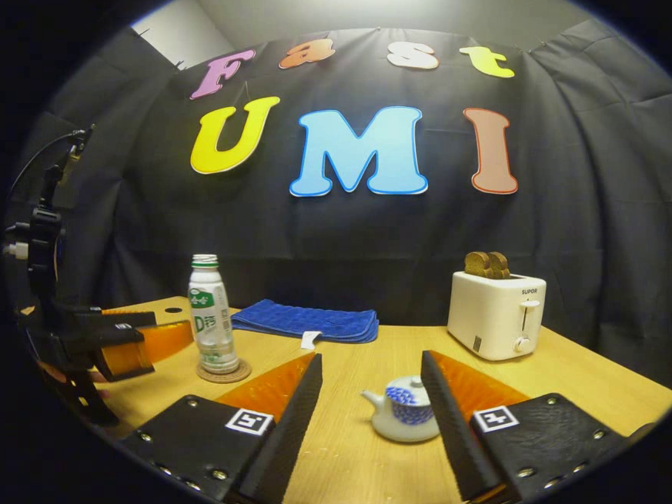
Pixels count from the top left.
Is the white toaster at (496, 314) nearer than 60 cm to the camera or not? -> yes
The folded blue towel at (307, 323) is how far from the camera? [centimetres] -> About 52.5 cm.
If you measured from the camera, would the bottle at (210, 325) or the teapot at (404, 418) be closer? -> The teapot.
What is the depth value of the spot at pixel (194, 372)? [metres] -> Somewhere near 0.296 m.
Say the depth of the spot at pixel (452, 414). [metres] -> 0.066 m, roughly.
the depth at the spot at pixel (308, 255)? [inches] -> It's about 25.0 in away.
